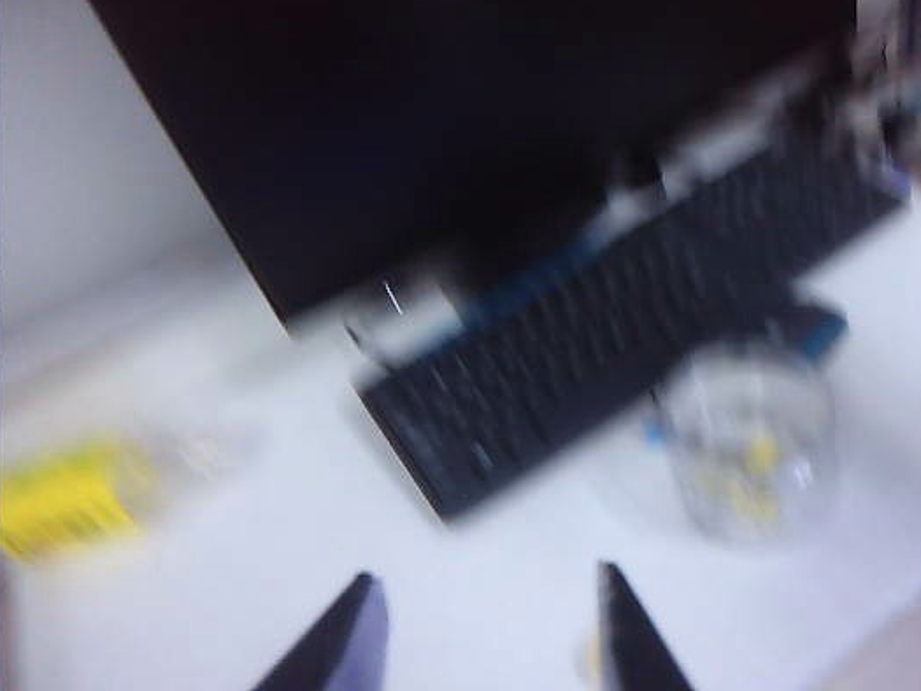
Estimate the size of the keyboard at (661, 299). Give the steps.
Physical span ≈ 42.4 cm
Edges: (403, 457), (860, 179)
Span in pixels = √((860 − 403)² + (457 − 179)²) = 535 px
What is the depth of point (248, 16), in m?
0.450
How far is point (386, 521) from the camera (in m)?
0.527
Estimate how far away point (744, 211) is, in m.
0.652
